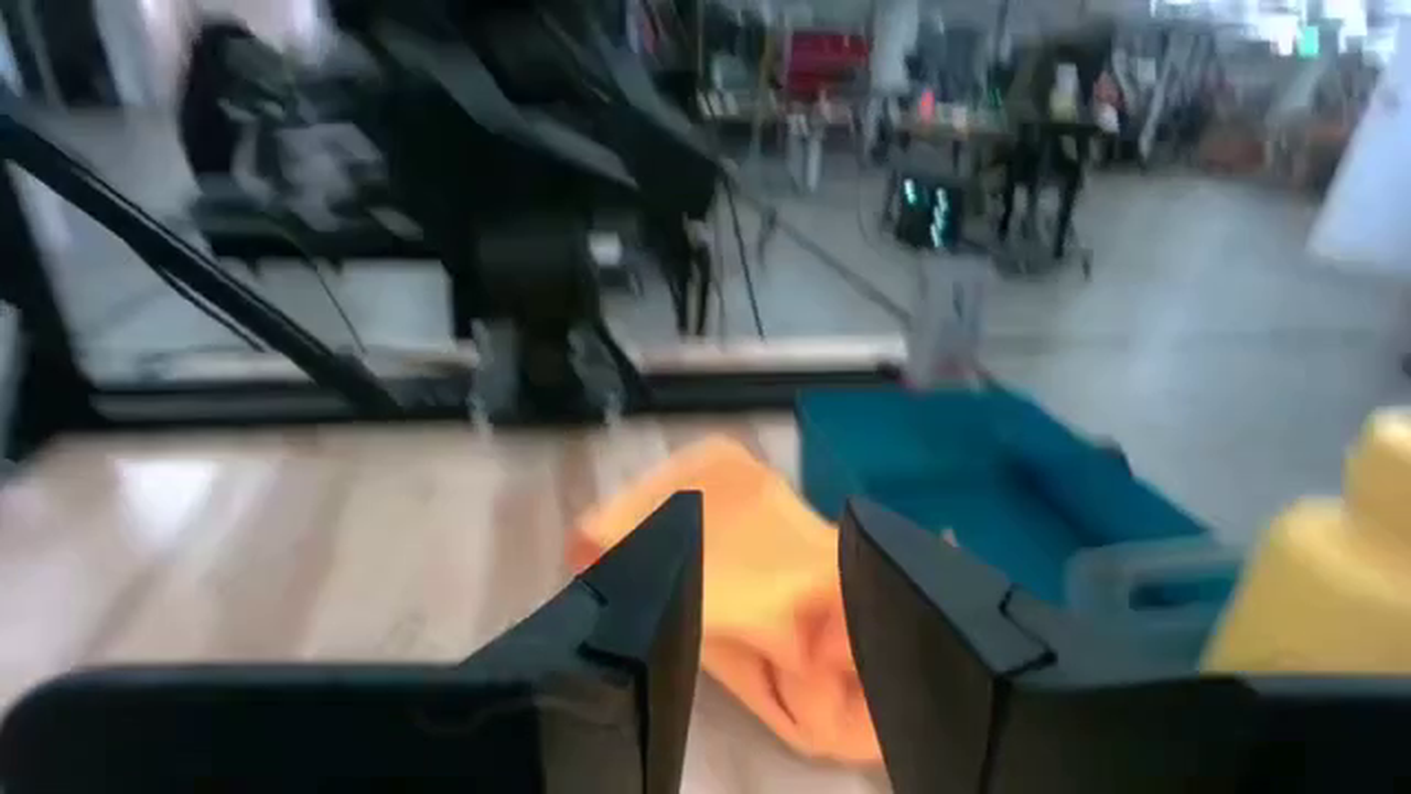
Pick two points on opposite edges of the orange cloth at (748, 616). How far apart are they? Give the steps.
Actual size ~ 9.9 cm
Edges: (704, 671), (825, 522)
Size in pixels = sqrt((825 - 704)**2 + (671 - 522)**2) = 192 px
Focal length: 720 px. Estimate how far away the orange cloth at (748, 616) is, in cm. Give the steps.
Distance = focal length * actual size / size in pixels = 720 * 9.9 / 192 = 37.1 cm
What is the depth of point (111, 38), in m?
3.92
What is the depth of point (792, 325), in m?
3.55
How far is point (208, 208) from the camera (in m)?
0.95
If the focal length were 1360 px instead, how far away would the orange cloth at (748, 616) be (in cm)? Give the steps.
Distance = focal length * actual size / size in pixels = 1360 * 9.9 / 192 = 70.1 cm
